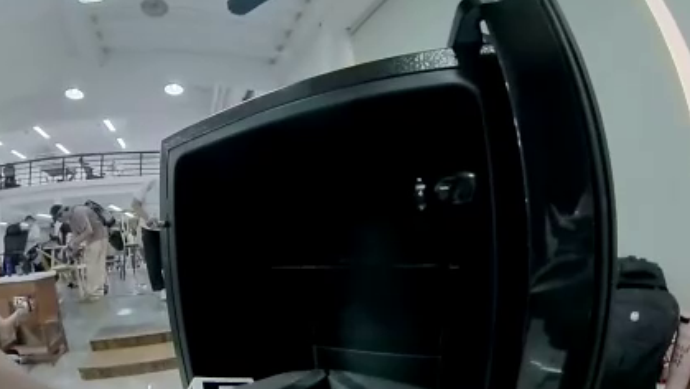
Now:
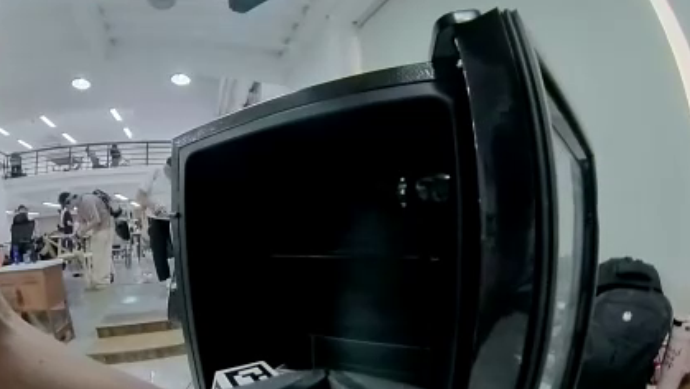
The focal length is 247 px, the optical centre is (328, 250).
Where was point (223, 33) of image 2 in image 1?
[215, 41]
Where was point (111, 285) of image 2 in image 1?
[105, 297]
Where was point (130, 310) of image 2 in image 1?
[125, 323]
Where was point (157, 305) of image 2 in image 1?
[152, 318]
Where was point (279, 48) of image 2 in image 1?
[272, 56]
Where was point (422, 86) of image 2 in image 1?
[443, 74]
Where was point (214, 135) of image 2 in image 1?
[206, 135]
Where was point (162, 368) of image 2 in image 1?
[157, 381]
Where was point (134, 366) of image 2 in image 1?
[128, 380]
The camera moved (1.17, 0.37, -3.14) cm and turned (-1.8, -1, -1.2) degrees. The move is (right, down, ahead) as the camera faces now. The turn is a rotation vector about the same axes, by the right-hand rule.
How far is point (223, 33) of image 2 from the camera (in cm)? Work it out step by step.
Same point in image 1: (215, 41)
Lens distortion: too large to triangulate
Depth by eye ≈ 187.7 cm
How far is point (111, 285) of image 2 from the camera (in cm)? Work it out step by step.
Same point in image 1: (105, 297)
Lens distortion: too large to triangulate
Depth by eye ≈ 271.7 cm
